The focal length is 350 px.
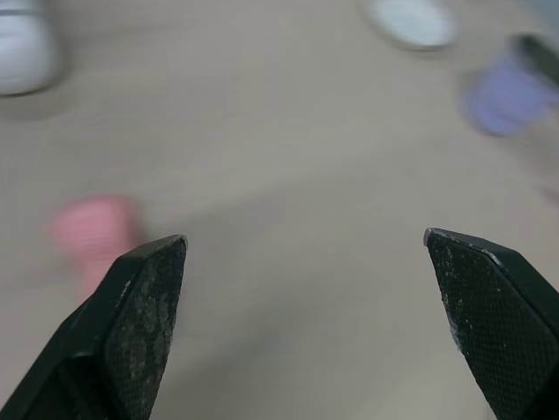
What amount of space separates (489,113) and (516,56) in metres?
0.059

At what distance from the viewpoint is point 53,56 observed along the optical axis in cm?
24.6

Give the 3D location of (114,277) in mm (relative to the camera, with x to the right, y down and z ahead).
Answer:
(-33, 13, 68)

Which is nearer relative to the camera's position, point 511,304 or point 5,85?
point 511,304

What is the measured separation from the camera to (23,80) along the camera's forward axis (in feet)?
0.767

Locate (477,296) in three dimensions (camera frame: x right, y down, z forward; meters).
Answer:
(0.044, 0.019, 0.076)

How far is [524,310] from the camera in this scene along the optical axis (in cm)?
6.2

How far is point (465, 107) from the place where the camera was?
0.393m

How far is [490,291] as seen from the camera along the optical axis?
71mm

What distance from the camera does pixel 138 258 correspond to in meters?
0.074

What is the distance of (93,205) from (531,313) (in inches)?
8.13

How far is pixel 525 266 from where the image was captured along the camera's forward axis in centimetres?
6.9

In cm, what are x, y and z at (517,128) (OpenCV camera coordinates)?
(25.6, -8.8, 36.7)

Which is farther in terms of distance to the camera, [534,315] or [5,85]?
[5,85]

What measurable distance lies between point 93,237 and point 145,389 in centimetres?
14.0

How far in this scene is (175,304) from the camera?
0.089m

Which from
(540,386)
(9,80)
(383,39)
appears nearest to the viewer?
(540,386)

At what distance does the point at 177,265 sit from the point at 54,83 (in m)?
0.249

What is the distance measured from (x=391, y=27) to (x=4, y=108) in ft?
1.351

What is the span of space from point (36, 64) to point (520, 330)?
29.6 cm

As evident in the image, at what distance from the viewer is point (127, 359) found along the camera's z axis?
0.205 feet

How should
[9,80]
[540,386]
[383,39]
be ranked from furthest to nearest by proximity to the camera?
[383,39] > [9,80] > [540,386]

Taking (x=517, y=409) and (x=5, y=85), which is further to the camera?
(x=5, y=85)
